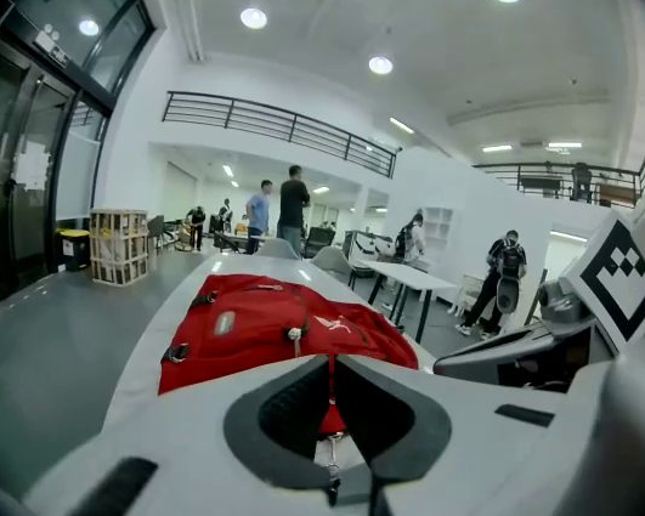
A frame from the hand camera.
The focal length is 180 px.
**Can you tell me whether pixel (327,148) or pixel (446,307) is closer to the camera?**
pixel (446,307)

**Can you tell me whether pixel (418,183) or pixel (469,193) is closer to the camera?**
pixel (469,193)

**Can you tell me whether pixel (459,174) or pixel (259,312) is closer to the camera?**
pixel (259,312)

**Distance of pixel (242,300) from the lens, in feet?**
roughly 0.9 feet

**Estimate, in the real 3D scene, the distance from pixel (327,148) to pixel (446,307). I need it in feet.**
roughly 14.7 feet

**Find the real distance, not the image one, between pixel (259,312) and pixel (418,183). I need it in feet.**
roughly 15.5 feet

